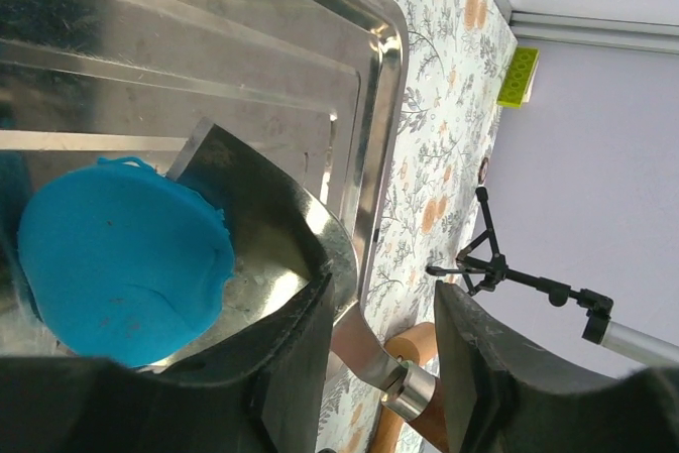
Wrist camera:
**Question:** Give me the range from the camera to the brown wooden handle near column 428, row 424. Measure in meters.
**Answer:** About 0.156 m.

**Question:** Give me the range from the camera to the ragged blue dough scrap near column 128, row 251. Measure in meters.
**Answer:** About 0.119 m.

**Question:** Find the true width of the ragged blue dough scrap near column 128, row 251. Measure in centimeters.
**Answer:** About 5.2 cm.

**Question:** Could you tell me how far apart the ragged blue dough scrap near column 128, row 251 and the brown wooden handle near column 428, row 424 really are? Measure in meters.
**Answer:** About 0.113 m.

